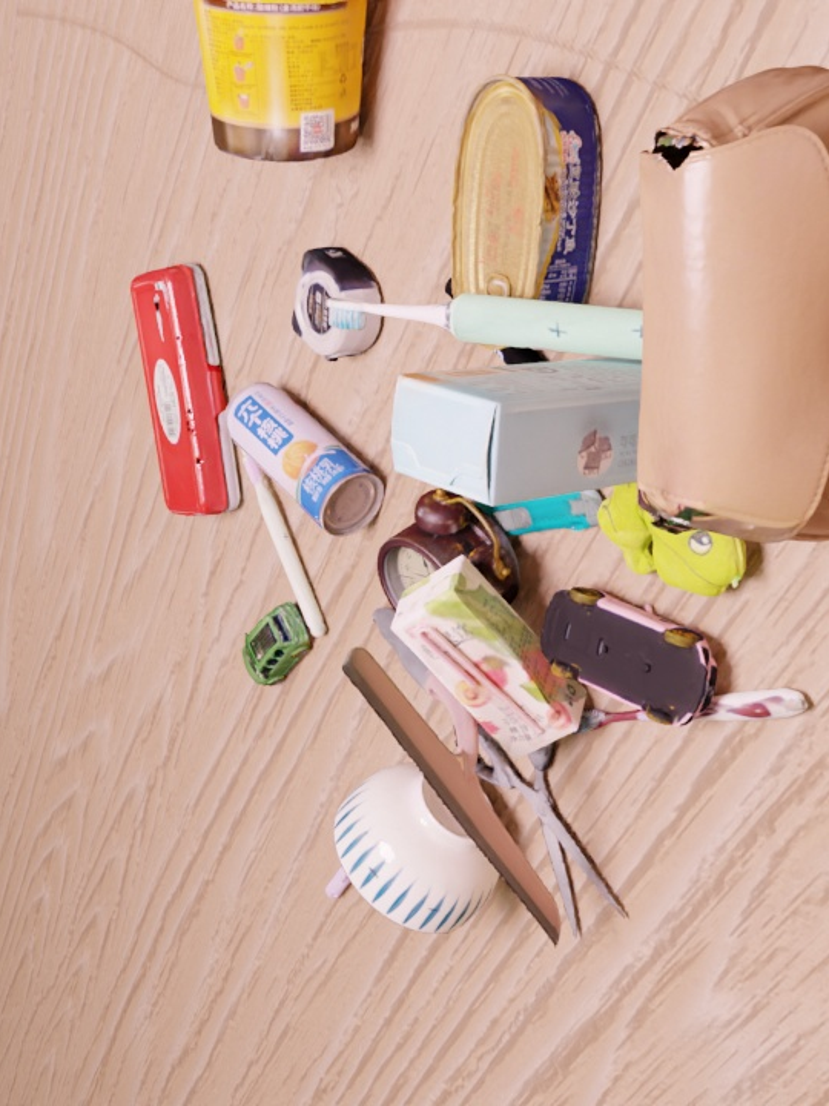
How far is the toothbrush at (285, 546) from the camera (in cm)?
108.6
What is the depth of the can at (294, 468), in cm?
101.0
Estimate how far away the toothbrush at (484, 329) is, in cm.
75.9
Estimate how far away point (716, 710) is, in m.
0.794
